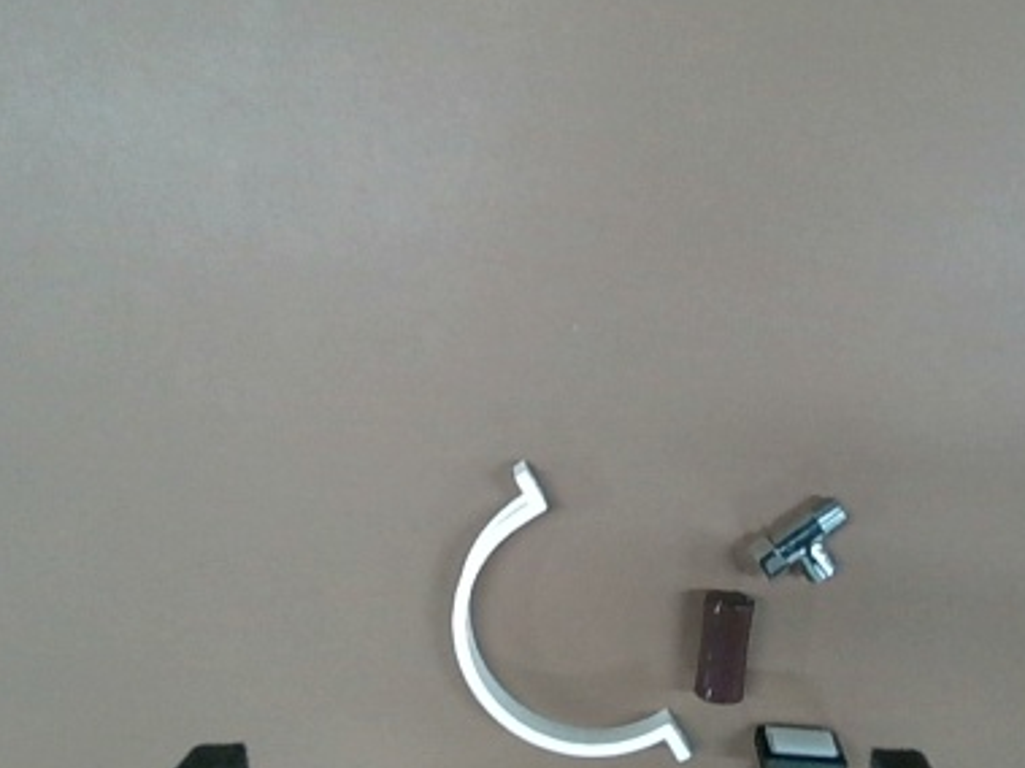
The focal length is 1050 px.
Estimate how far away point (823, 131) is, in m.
0.592
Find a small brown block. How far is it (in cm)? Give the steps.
Pixel: (720, 642)
Edges: (716, 704), (729, 594)
Span in pixels = √((729 - 716)² + (704 - 594)²) = 111 px
Actual span ≈ 6.5 cm
Depth = focal length × actual span / span in pixels = 1050 × 6.5 / 111 = 61.5 cm
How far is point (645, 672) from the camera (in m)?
0.628
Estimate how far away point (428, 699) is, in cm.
62.2
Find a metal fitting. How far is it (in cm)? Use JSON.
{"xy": [801, 539], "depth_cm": 60.6}
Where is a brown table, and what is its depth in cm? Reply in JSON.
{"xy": [563, 104], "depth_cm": 58.1}
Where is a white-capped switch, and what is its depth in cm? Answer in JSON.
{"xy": [796, 763], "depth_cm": 60.9}
